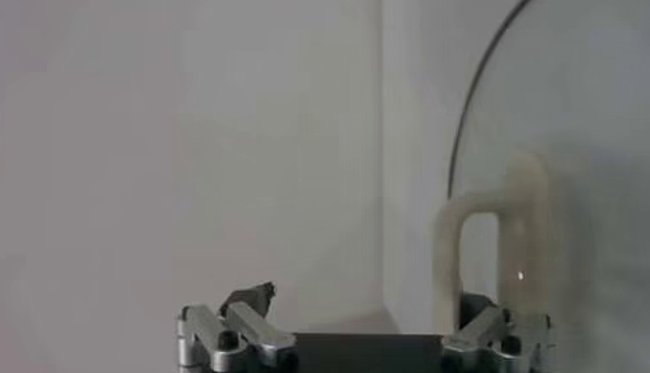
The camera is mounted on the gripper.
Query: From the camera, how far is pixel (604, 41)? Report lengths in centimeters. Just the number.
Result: 17.2
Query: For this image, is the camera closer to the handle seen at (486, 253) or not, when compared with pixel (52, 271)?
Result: Yes
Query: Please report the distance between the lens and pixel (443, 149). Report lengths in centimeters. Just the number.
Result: 34.6
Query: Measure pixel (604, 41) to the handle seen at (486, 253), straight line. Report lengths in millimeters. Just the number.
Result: 158
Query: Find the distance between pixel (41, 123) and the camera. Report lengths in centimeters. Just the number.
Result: 51.8
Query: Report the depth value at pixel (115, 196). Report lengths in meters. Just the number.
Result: 0.544
